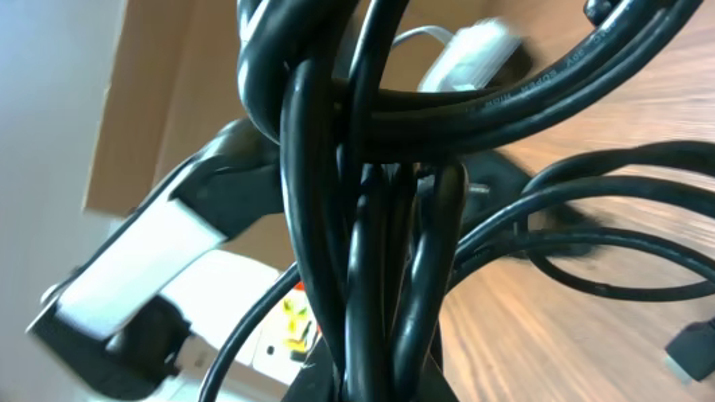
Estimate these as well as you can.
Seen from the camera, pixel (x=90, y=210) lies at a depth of one hundred five centimetres.
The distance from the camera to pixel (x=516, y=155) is sixty centimetres.
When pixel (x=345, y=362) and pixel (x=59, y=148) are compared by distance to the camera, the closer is pixel (x=345, y=362).
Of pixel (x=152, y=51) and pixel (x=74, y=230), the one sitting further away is pixel (x=74, y=230).
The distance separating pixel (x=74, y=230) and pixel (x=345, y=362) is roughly two hundred seventy-two centimetres.
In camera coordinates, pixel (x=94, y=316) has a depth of thirty-eight centimetres.
